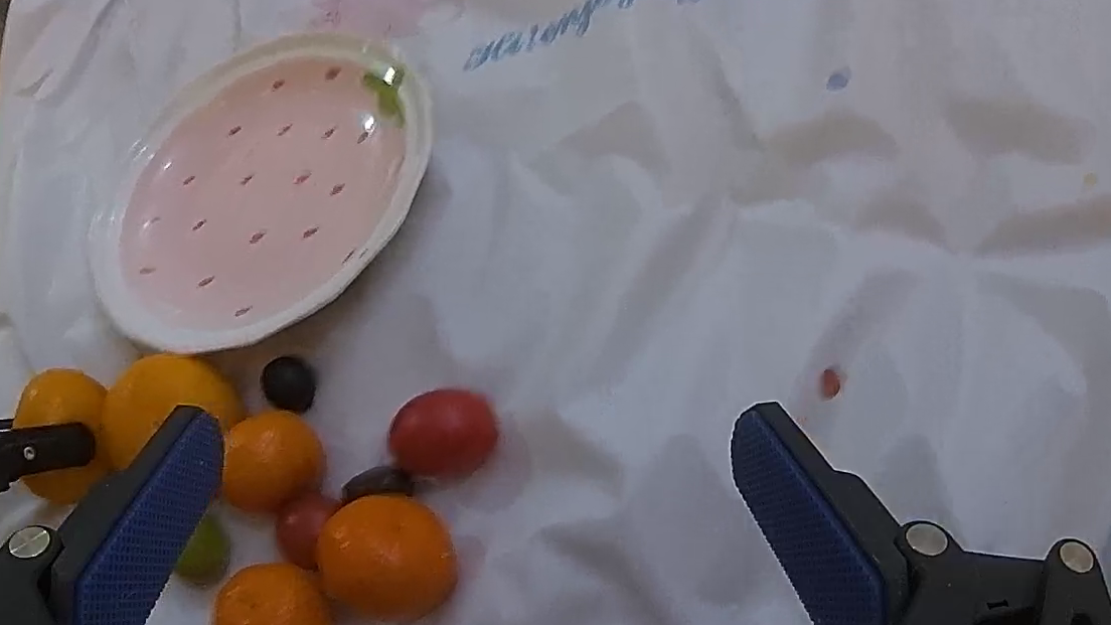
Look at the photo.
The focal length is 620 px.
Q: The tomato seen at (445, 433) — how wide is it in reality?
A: 4cm.
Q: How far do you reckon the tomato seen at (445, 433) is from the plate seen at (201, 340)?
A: 12cm.
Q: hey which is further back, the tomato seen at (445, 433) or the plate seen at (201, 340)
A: The plate.
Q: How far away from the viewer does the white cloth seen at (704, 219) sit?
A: 23cm.
